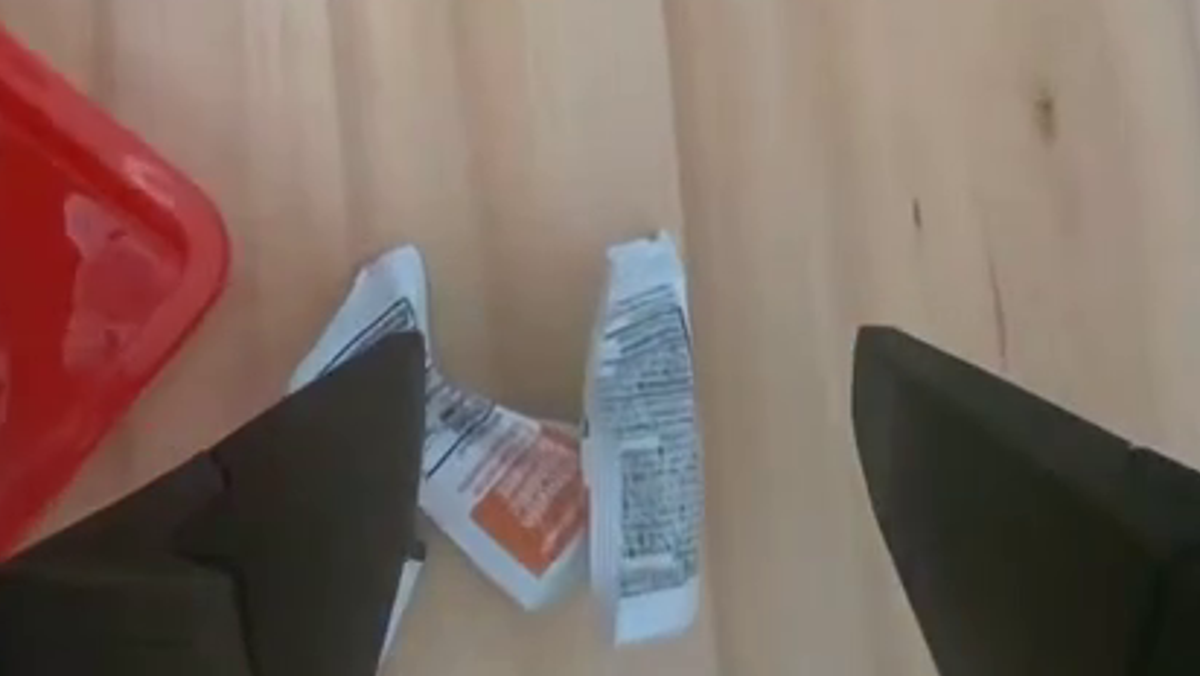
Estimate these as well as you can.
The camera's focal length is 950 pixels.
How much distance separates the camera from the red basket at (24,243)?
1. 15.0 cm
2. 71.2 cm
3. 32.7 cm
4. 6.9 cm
1
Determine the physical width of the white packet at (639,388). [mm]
18 mm
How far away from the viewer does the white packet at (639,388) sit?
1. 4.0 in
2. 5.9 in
2
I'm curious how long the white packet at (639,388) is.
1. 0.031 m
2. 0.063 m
2
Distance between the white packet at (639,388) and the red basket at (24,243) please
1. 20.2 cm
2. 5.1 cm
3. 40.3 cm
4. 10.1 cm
4
